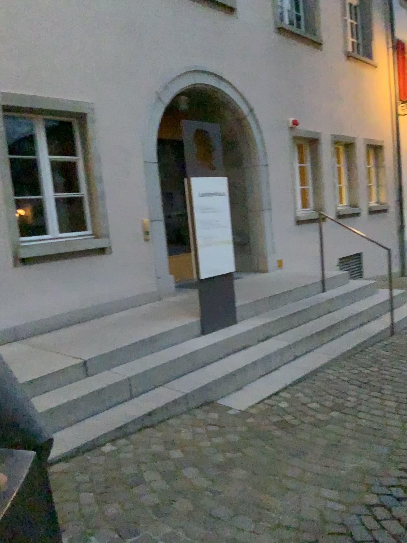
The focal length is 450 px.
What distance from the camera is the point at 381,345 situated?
4707 millimetres

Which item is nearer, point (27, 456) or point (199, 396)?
point (27, 456)

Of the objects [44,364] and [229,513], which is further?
[44,364]

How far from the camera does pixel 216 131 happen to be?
175 inches

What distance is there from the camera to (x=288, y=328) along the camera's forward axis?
4871mm

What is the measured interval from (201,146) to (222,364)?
203 centimetres

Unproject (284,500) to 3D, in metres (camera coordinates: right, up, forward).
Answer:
(0.41, -1.18, 2.27)

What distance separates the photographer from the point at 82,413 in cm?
302

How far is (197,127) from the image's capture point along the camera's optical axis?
4.25m

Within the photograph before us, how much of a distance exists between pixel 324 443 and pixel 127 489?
49.7 inches

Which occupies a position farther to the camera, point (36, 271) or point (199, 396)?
point (36, 271)

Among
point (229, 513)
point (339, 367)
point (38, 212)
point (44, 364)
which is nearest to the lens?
point (229, 513)

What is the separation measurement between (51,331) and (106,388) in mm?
1406

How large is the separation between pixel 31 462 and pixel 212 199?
3.47 meters

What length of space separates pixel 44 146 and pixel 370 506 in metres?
4.21

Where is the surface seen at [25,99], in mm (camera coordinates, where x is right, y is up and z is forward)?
(-1695, 1586, 4320)

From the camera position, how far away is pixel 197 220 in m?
4.23

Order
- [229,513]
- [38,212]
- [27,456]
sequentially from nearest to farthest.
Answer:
[27,456] → [229,513] → [38,212]

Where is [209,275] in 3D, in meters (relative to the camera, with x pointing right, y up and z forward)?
(0.07, -0.10, 4.32)

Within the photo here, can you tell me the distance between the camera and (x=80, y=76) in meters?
4.70

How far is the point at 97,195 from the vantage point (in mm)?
4914

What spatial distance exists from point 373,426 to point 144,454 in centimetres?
155

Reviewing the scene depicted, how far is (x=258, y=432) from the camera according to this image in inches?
118
